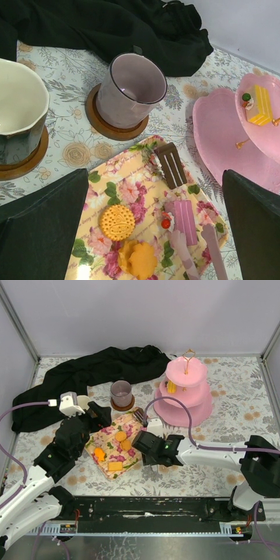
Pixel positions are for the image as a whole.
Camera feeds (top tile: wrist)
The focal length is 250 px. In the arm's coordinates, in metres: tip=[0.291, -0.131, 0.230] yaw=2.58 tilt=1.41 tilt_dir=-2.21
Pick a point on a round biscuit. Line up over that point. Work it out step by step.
Round biscuit: pixel (117, 221)
Spot straight below the gripper: (78, 232)
Error right in the picture ~ 0.046 m
Error up in the picture ~ 0.015 m
Picture right, in the arm's axes = (cos(yaw), sin(yaw)) = (cos(2.58), sin(2.58)) = (-0.846, 0.533)
Picture up, in the arm's axes = (-sin(yaw), cos(yaw)) = (-0.533, -0.846)
Move = error right * picture right + error up * picture up = 0.046 * (-0.846, 0.533) + 0.015 * (-0.533, -0.846) = (-0.047, 0.012) m
New position = tip + move = (0.291, -0.131) + (-0.047, 0.012) = (0.244, -0.119) m
Length of the move = sqrt((-0.047)**2 + 0.012**2) = 0.049 m
Lined up to begin with (within 0.02 m)? 0.049 >= 0.02, so no
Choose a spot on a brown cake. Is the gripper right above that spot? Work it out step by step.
Brown cake: pixel (171, 165)
Spot straight below the gripper: (78, 232)
Error right in the picture ~ 0.120 m
Error up in the picture ~ 0.105 m
Picture right, in the arm's axes = (cos(yaw), sin(yaw)) = (cos(2.58), sin(2.58)) = (-0.846, 0.533)
Picture up, in the arm's axes = (-sin(yaw), cos(yaw)) = (-0.533, -0.846)
Move = error right * picture right + error up * picture up = 0.120 * (-0.846, 0.533) + 0.105 * (-0.533, -0.846) = (-0.157, -0.025) m
New position = tip + move = (0.291, -0.131) + (-0.157, -0.025) = (0.134, -0.156) m
Length of the move = sqrt((-0.157)**2 + (-0.025)**2) = 0.159 m
Lined up (within 0.02 m)? 0.159 >= 0.02, so no
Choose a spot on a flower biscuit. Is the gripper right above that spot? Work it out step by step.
Flower biscuit: pixel (139, 259)
Spot straight below the gripper: (78, 232)
Error right in the picture ~ 0.073 m
Error up in the picture ~ -0.031 m
Picture right, in the arm's axes = (cos(yaw), sin(yaw)) = (cos(2.58), sin(2.58)) = (-0.846, 0.533)
Picture up, in the arm's axes = (-sin(yaw), cos(yaw)) = (-0.533, -0.846)
Move = error right * picture right + error up * picture up = 0.073 * (-0.846, 0.533) + (-0.031) * (-0.533, -0.846) = (-0.045, 0.065) m
New position = tip + move = (0.291, -0.131) + (-0.045, 0.065) = (0.246, -0.066) m
Length of the move = sqrt((-0.045)**2 + 0.065**2) = 0.079 m
Lined up (within 0.02 m)? 0.079 >= 0.02, so no
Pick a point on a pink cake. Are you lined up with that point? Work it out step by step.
Pink cake: pixel (184, 221)
Spot straight below the gripper: (78, 232)
Error right in the picture ~ 0.143 m
Error up in the picture ~ 0.023 m
Picture right, in the arm's axes = (cos(yaw), sin(yaw)) = (cos(2.58), sin(2.58)) = (-0.846, 0.533)
Picture up, in the arm's axes = (-sin(yaw), cos(yaw)) = (-0.533, -0.846)
Move = error right * picture right + error up * picture up = 0.143 * (-0.846, 0.533) + 0.023 * (-0.533, -0.846) = (-0.133, 0.057) m
New position = tip + move = (0.291, -0.131) + (-0.133, 0.057) = (0.158, -0.074) m
Length of the move = sqrt((-0.133)**2 + 0.057**2) = 0.145 m
Lined up (within 0.02 m)? 0.145 >= 0.02, so no
